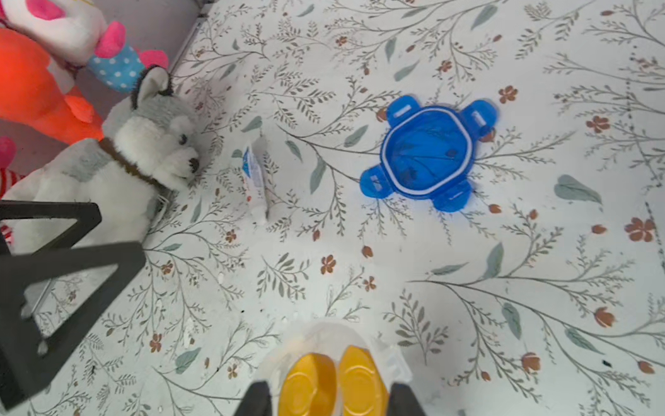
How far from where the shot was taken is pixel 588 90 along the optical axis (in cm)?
33.7

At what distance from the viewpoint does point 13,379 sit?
209 mm

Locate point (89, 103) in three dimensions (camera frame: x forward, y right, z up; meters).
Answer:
(0.561, -0.330, 0.135)

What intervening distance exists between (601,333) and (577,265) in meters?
0.042

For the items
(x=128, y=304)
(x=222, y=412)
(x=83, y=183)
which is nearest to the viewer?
(x=222, y=412)

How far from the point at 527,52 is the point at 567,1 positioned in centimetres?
5.7

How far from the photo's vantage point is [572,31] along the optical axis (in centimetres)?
36.1

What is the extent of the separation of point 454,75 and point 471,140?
7.9 centimetres

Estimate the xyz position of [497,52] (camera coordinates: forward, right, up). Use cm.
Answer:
(39.0, 15.5, 13.8)

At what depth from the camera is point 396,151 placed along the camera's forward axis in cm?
40.1

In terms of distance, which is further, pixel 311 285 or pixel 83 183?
pixel 83 183

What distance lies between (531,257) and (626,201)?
73mm

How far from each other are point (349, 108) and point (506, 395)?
28.5cm

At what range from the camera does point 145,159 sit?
479 millimetres

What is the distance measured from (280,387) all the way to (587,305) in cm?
20.6

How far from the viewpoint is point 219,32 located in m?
0.635

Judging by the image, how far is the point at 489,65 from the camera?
38.8 cm

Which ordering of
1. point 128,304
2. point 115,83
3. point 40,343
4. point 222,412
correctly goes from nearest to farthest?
point 40,343 → point 222,412 → point 128,304 → point 115,83

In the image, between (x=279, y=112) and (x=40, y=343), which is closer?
(x=40, y=343)

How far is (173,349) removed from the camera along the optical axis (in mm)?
442

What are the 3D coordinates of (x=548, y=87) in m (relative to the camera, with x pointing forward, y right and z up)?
(0.354, 0.183, 0.097)

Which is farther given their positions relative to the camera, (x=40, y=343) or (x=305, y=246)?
(x=305, y=246)

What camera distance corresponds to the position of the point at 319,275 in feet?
1.290
